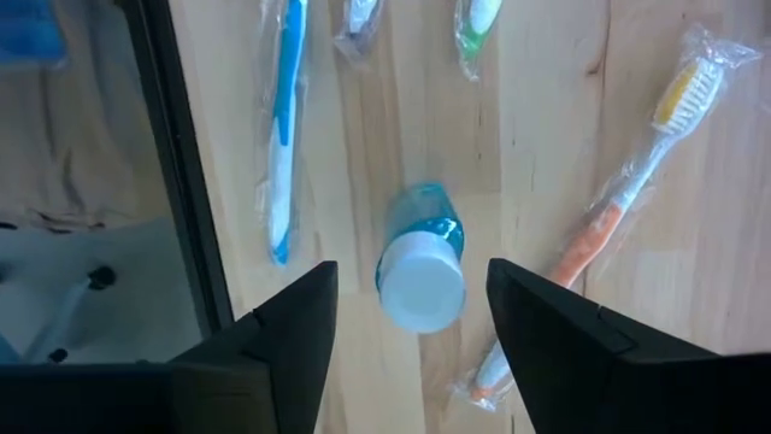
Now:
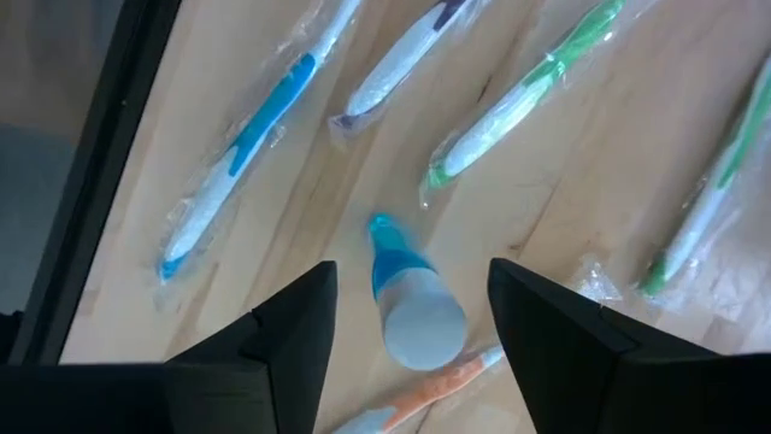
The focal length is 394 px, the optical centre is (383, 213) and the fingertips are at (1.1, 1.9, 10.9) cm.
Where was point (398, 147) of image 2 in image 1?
[417, 33]
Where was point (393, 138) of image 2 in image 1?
[409, 26]
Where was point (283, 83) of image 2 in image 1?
[285, 35]
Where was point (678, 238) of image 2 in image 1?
out of view
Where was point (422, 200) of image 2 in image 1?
[469, 74]
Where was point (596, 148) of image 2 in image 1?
out of view
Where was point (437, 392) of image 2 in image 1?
[583, 257]
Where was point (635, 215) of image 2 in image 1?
out of view
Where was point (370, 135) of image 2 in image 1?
[386, 37]
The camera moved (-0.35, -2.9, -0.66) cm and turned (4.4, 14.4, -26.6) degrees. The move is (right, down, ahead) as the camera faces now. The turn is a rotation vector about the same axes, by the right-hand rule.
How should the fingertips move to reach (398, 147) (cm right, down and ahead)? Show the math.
Match in image 1: (417, 33)
Lens distortion: small
With the camera's turn undone = (417, 33) rotated by (-4.4, -14.4, 26.6) degrees = (389, 80)
Shift in y = 80 - 147 = -67 px
Pixels from centre = 80 - 213 = -133 px
Depth = (focal length · move down - pixels from centre · move ahead) / shift = (394 · (-2.9) - (-133) · (-0.66)) / (-67) = (-1142.6 - 87.78) / (-67) = -1230.38 / (-67) = 18.4 cm
Right of the camera = (x - centre x) · depth / focal length = (398 - 383) · 18.4 / 394 = 0.7 cm
Down from the camera = (y - centre y) · depth / focal length = (147 - 213) · 18.4 / 394 = -3.1 cm
Offset = (right, down, depth) - fingertips = (0.7, -3.1, 18.4) - (1.1, 1.9, 10.9) = (-0.4, -5.0, 7.5) cm
Between the fingers? no
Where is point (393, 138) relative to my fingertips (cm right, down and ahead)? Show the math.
Match in image 1: (409, 26)
Lens distortion: small
With the camera's turn undone = (409, 26) rotated by (-4.4, -14.4, 26.6) degrees = (385, 70)
Shift in y = 70 - 138 = -68 px
Pixels from centre = 70 - 213 = -143 px
Depth = (focal length · move down - pixels from centre · move ahead) / shift = (394 · (-2.9) - (-143) · (-0.66)) / (-68) = (-1142.6 - 94.38) / (-68) = -1236.98 / (-68) = 18.2 cm
Right of the camera = (x - centre x) · depth / focal length = (393 - 383) · 18.2 / 394 = 0.5 cm
Down from the camera = (y - centre y) · depth / focal length = (138 - 213) · 18.2 / 394 = -3.5 cm
Offset = (right, down, depth) - fingertips = (0.5, -3.5, 18.2) - (1.1, 1.9, 10.9) = (-0.6, -5.4, 7.3) cm
Between the fingers? no
